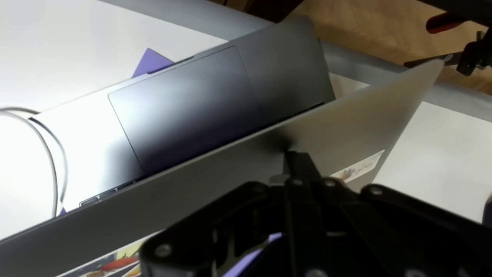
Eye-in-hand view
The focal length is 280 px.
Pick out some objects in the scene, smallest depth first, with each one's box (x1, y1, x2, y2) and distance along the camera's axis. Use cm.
- gray cable: [0, 107, 58, 217]; 26.8 cm
- silver laptop: [35, 17, 335, 210]; 28.3 cm
- purple sheet: [132, 48, 174, 78]; 28.6 cm
- red handled tool: [426, 12, 468, 34]; 45.0 cm

